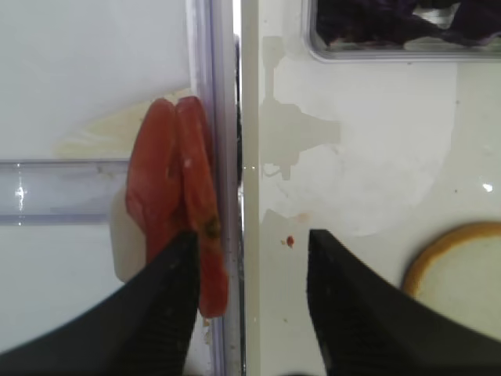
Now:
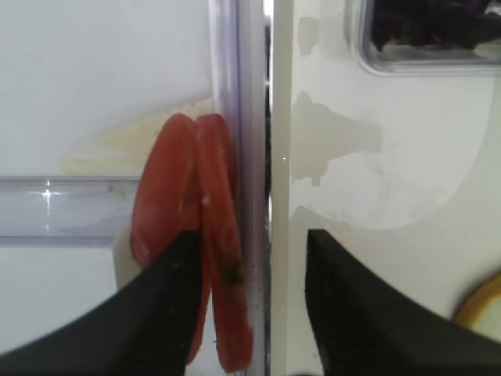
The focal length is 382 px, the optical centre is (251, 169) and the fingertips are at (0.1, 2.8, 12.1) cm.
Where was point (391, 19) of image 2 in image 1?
[336, 20]
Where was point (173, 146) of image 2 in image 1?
[159, 123]
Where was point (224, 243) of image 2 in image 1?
[202, 197]
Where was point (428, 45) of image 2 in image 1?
[368, 41]
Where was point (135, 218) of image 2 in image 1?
[129, 181]
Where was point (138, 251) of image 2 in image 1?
[132, 207]
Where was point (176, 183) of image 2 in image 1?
[163, 152]
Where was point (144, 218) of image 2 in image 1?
[136, 180]
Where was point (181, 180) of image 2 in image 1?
[166, 149]
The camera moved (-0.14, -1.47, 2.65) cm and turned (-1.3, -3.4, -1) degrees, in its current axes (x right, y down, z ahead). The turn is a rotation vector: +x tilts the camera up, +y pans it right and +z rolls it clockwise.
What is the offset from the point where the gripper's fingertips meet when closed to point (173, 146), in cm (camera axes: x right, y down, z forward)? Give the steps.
In image 1: (159, 123)
Lens distortion: small
With the camera's turn undone = (159, 123) rotated by (1.3, 3.4, 1) degrees = (183, 113)
Shift in y = 113 - 146 = -33 px
Pixels from centre = 113 - 169 = -56 px
Depth = (focal length * move down - pixels from centre * move ahead) / shift = (382 * (-1.47) - (-56) * 2.65) / (-33) = (-561.54 - (-148.4)) / (-33) = -413.14 / (-33) = 12.5 cm
Right of the camera = (x - centre x) * depth / focal length = (173 - 251) * 12.5 / 382 = -2.6 cm
Down from the camera = (y - centre y) * depth / focal length = (146 - 169) * 12.5 / 382 = -0.8 cm
From the fingertips = (right, down, depth) - fingertips = (-2.6, -0.8, 12.5) - (0.1, 2.8, 12.1) = (-2.7, -3.6, 0.4) cm
Between the fingers? no
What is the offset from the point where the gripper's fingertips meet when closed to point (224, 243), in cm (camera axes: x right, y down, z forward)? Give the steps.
In image 1: (202, 197)
Lens distortion: small
With the camera's turn undone = (202, 197) rotated by (1.3, 3.4, 1) degrees = (225, 188)
Shift in y = 188 - 243 = -55 px
Pixels from centre = 188 - 169 = 19 px
Depth = (focal length * move down - pixels from centre * move ahead) / shift = (382 * (-1.47) - 19 * 2.65) / (-55) = (-561.54 - 50.35) / (-55) = -611.89 / (-55) = 11.1 cm
Right of the camera = (x - centre x) * depth / focal length = (224 - 251) * 11.1 / 382 = -0.8 cm
Down from the camera = (y - centre y) * depth / focal length = (243 - 169) * 11.1 / 382 = 2.2 cm
From the fingertips = (right, down, depth) - fingertips = (-0.8, 2.2, 11.1) - (0.1, 2.8, 12.1) = (-0.9, -0.6, -1.0) cm
Between the fingers? yes
